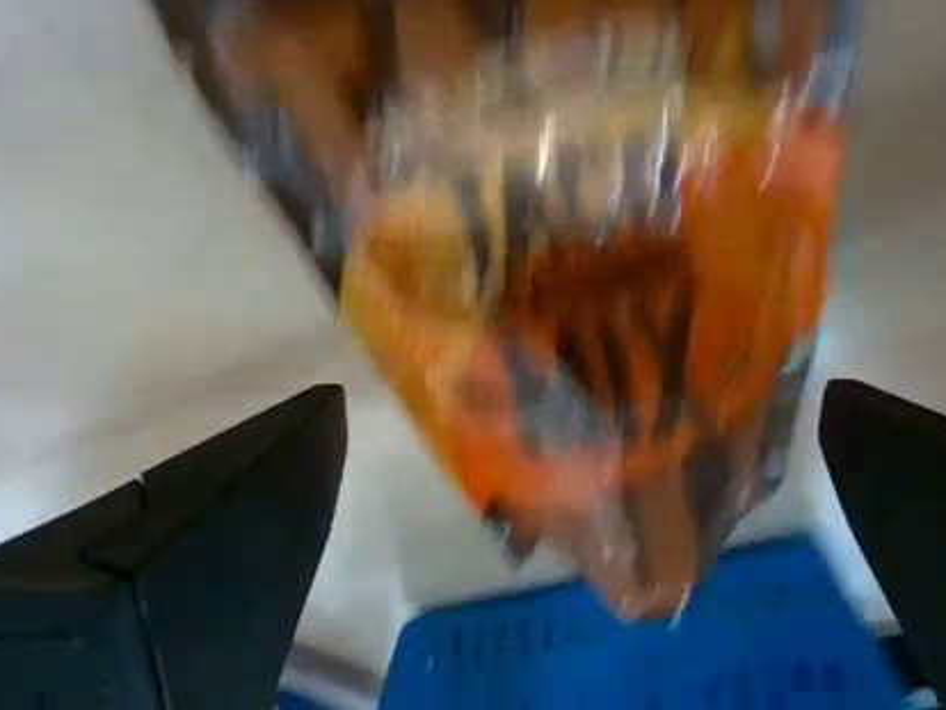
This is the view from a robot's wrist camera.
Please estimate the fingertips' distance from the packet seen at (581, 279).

Estimated at 2.2 cm.

